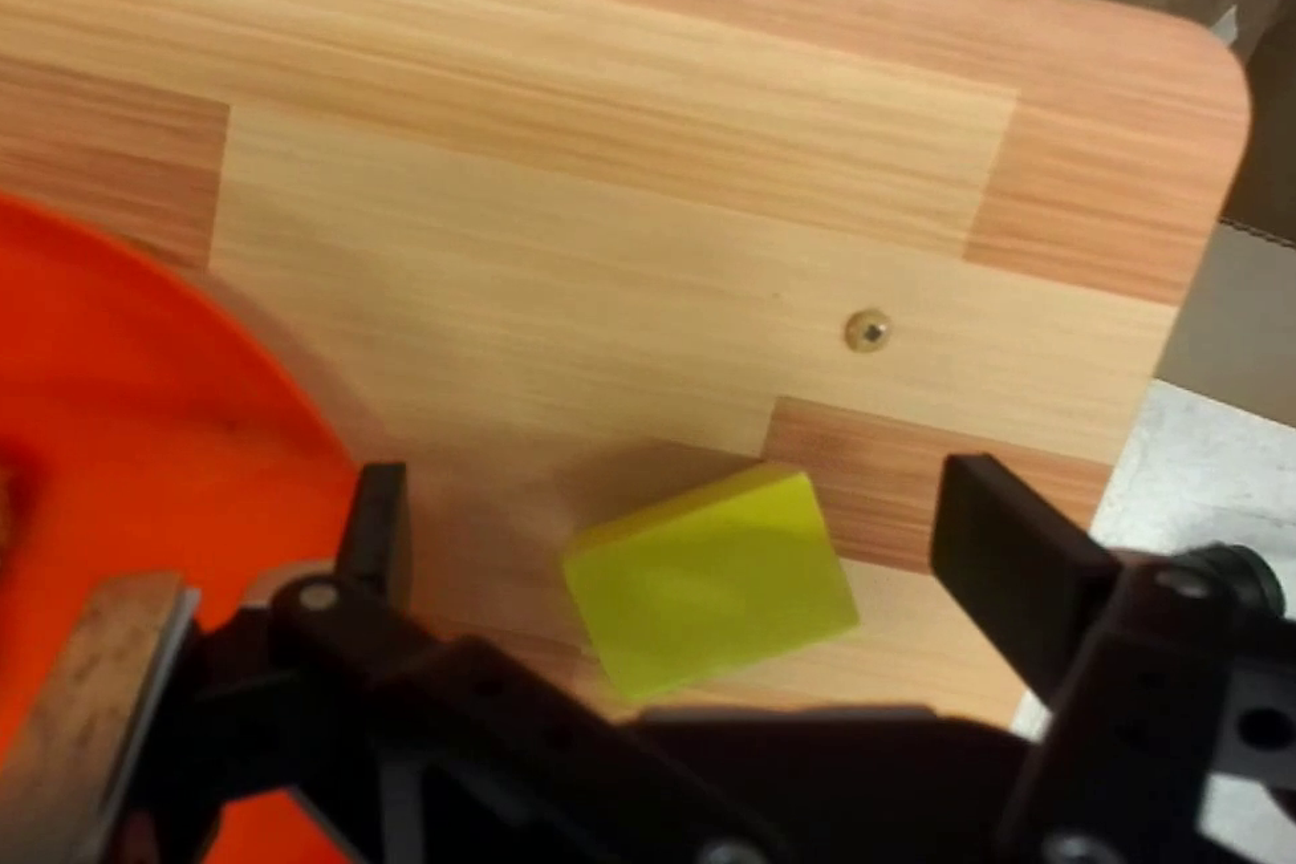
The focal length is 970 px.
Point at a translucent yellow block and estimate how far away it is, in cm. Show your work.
Position in the image: (709, 587)
Edges: (587, 627), (828, 538)
Size in the image = sqrt((828 - 587)^2 + (627 - 538)^2) = 257 px
Real size ≈ 4.4 cm
Depth = focal length * real size / size in the image = 970 * 4.4 / 257 = 16.6 cm
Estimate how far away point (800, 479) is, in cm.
16.4
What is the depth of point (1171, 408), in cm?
69.5
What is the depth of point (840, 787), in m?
0.087
